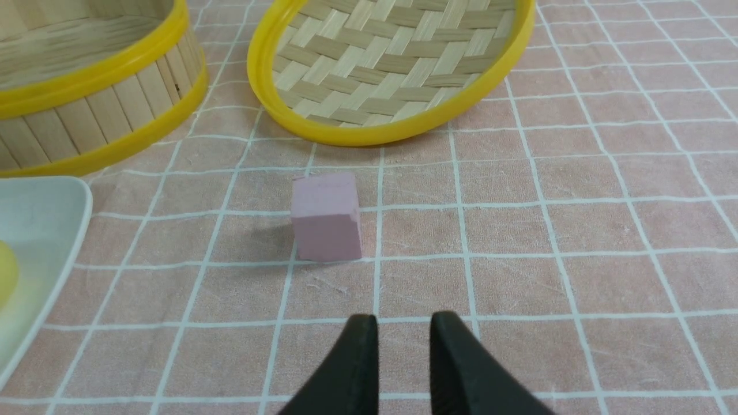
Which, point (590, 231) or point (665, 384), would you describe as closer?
point (665, 384)

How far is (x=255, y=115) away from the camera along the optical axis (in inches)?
16.05

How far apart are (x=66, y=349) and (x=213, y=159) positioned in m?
0.156

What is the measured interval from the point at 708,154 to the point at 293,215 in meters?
0.263

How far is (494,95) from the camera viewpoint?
1.316 ft

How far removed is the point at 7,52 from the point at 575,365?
1.731 feet

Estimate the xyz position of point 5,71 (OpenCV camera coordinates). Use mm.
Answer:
(-316, -123, 440)

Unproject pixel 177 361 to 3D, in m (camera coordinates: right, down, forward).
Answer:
(-0.097, 0.069, 0.252)

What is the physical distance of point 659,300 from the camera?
0.844 ft

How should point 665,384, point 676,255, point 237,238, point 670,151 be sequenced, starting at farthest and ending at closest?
point 670,151
point 237,238
point 676,255
point 665,384

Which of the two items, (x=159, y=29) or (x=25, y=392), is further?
(x=159, y=29)

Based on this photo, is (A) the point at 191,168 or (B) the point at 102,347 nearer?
(B) the point at 102,347

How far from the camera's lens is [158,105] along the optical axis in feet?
1.270

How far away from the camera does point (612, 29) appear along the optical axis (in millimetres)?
464

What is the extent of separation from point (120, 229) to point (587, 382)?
10.89 inches

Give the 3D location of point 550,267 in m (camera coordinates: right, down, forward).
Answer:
(0.090, 0.027, 0.276)

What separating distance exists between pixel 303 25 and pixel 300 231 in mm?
247

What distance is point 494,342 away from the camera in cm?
24.7

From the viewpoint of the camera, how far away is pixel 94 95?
34.8 centimetres

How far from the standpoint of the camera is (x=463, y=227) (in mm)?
302

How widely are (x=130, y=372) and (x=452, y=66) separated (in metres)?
0.290

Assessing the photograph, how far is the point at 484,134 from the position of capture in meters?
0.367

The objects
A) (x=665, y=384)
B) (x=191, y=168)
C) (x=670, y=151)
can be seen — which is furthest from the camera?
(x=191, y=168)
